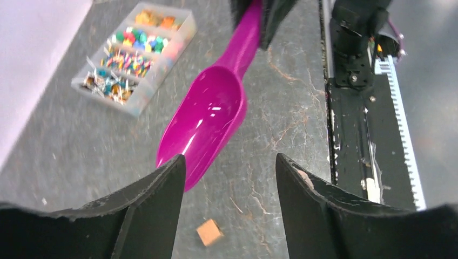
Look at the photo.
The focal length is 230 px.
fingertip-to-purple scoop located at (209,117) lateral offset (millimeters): left by 20
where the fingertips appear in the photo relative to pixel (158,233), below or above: above
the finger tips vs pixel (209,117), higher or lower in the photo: lower
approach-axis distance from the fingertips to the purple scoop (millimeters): 73
